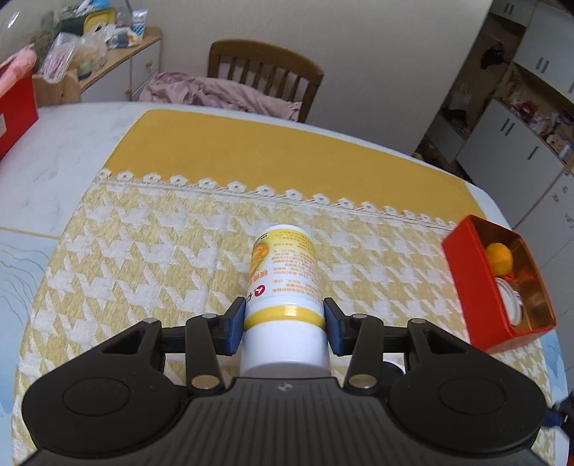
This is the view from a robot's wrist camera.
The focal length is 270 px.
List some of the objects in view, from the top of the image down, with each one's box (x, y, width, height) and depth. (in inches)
1. wooden chair: [207, 39, 117, 83]; 31.9 in
2. white cabinet: [131, 42, 29, 48]; 26.3 in
3. white cabinet: [81, 60, 50, 42]; 20.2 in
4. pink cloth: [139, 72, 162, 49]; 26.8 in
5. clear plastic bag: [448, 83, 24, 28]; 87.3 in
6. yellow patterned tablecloth: [15, 111, 466, 297]; 9.9 in
7. white cabinet: [426, 112, 39, 51]; 92.5 in
8. red box: [442, 215, 114, 137]; 9.1 in
9. white tube: [240, 225, 90, 153]; 4.3 in
10. orange fruit: [485, 243, 28, 34]; 11.5 in

